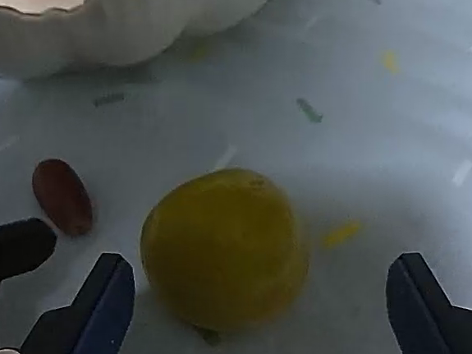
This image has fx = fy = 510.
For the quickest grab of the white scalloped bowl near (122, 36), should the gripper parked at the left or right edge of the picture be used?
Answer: Left
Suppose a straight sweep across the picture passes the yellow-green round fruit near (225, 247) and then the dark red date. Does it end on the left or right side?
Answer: Left
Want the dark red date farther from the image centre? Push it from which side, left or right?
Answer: Right
